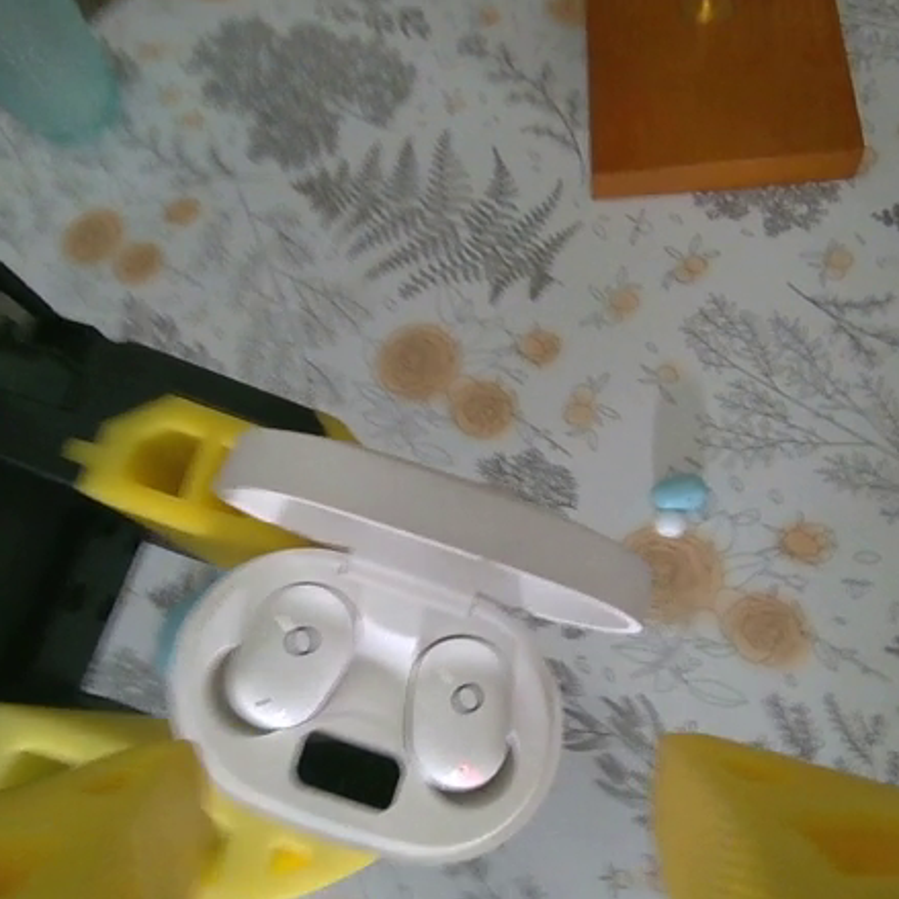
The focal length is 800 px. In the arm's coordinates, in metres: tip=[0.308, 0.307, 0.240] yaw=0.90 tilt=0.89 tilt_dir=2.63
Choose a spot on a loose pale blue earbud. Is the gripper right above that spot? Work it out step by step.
Loose pale blue earbud: pixel (678, 492)
Going straight down, the gripper lands at: (460, 788)
Offset right in the picture ≈ 0.063 m
Offset up in the picture ≈ 0.117 m
Picture right, in the arm's axes = (cos(yaw), sin(yaw)) = (cos(0.90), sin(0.90)) = (0.622, 0.783)
Picture up, in the arm's axes = (-sin(yaw), cos(yaw)) = (-0.783, 0.622)
Move = offset right × picture right + offset up × picture up = 0.063 × (0.622, 0.783) + 0.117 × (-0.783, 0.622) = (-0.052, 0.122) m
Target = tip + move = (0.308, 0.307) + (-0.052, 0.122) = (0.256, 0.429) m
Distance to move = √((-0.052)² + 0.122²) = 0.133 m
Lined up (within 0.02 m)? 0.133 ≥ 0.02, so no
